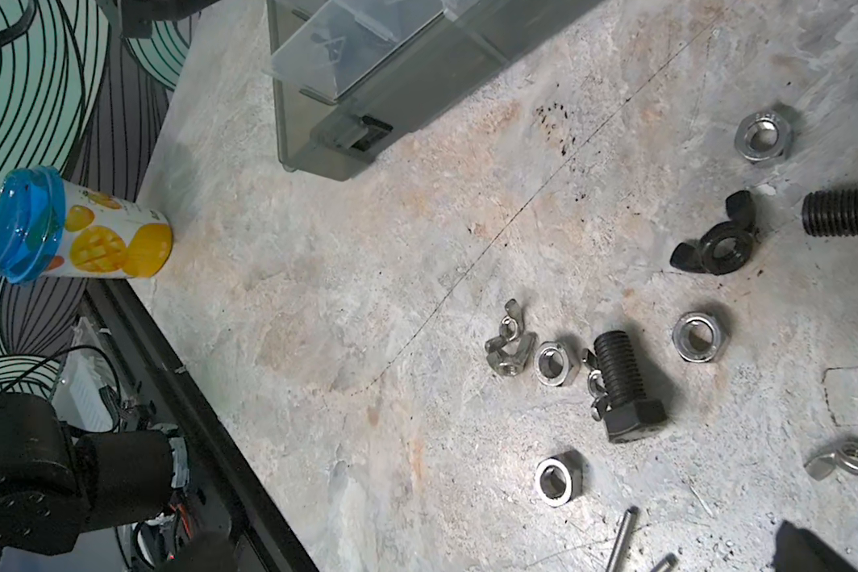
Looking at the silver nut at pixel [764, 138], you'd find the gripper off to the left in this shot.
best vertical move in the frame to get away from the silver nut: down
